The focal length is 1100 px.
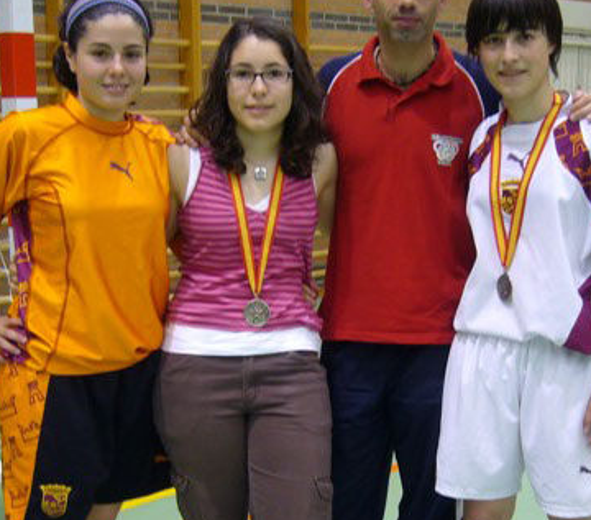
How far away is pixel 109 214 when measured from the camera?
2.33m

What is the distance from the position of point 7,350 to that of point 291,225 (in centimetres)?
68

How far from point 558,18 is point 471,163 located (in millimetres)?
372

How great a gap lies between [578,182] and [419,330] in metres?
0.52

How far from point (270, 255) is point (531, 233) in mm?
581

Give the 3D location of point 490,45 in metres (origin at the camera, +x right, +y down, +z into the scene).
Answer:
(0.43, -0.48, 2.46)

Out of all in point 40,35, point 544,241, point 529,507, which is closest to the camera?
point 544,241

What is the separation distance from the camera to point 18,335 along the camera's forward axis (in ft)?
7.81

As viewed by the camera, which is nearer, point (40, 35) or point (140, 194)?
point (140, 194)

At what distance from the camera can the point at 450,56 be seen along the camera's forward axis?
268cm

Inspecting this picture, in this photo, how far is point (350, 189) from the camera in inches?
104

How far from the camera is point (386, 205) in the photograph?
2.59 metres

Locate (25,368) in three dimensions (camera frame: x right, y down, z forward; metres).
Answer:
(-0.58, 0.23, 2.37)

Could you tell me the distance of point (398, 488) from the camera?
447cm

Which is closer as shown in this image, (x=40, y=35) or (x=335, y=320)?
(x=335, y=320)

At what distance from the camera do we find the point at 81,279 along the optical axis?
233cm

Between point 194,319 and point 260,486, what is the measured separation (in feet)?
1.33

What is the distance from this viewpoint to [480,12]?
2.44 meters

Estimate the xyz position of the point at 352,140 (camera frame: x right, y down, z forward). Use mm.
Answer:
(135, -284, 2621)

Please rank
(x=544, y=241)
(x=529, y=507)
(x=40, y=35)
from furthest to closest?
(x=40, y=35) → (x=529, y=507) → (x=544, y=241)

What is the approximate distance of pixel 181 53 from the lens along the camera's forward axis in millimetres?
7583

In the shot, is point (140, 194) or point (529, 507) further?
point (529, 507)

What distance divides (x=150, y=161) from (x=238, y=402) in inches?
22.4
